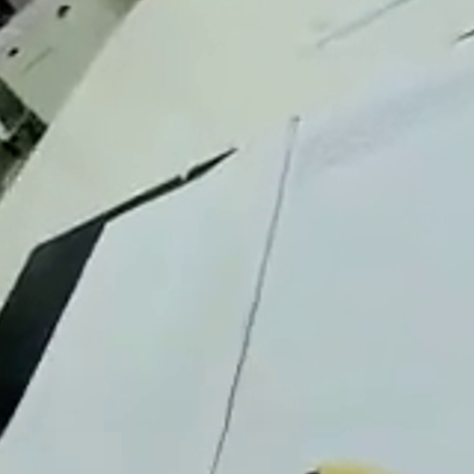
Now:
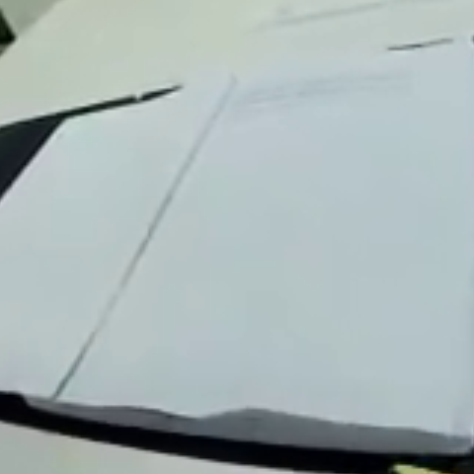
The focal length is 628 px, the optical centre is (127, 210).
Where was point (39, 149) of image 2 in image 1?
[86, 264]
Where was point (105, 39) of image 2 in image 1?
[133, 115]
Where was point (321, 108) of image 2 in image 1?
[419, 130]
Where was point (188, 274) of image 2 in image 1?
[311, 417]
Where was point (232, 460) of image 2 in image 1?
out of view
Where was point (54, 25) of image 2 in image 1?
[77, 113]
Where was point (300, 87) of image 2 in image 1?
[382, 110]
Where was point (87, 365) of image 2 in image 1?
out of view
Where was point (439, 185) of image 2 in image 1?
out of view
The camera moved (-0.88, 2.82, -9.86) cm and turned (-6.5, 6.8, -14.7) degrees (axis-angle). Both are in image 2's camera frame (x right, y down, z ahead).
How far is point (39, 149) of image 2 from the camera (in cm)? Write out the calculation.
Same point in image 1: (86, 264)
Lens distortion: small
With the camera's turn undone = (86, 264) rotated by (6.5, -6.8, 14.7) degrees = (8, 172)
Parallax in x = 8 − 39 = -31 px
Pixels from centre = 8 − 127 = -119 px
Depth = (focal length × move right − pixels from centre × move ahead) ÷ parallax = (628 × (-0.88) − (-119) × (-9.86)) ÷ (-31) = (-552.64 − 1173.34) ÷ (-31) = -1725.98 ÷ (-31) = 55.7 cm
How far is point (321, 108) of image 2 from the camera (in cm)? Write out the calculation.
Same point in image 1: (419, 130)
Lens distortion: too large to triangulate
Depth ≈ 38.6 cm
